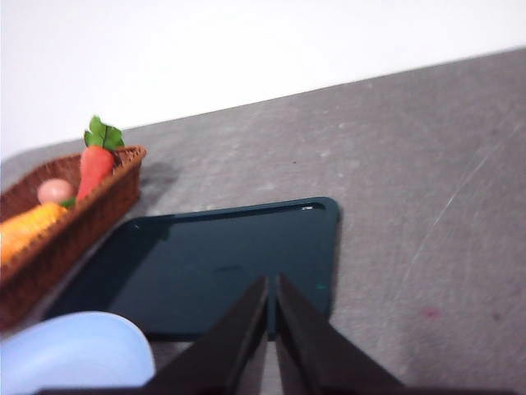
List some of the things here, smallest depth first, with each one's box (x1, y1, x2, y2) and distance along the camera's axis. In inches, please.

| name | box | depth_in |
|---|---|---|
| white plate | [0, 312, 155, 395] | 11.6 |
| black tray | [46, 198, 339, 341] | 13.5 |
| brown wicker basket | [0, 146, 146, 329] | 13.9 |
| yellow corn | [0, 202, 67, 265] | 15.9 |
| orange carrot | [76, 116, 124, 201] | 18.6 |
| brown egg | [37, 179, 75, 203] | 19.8 |

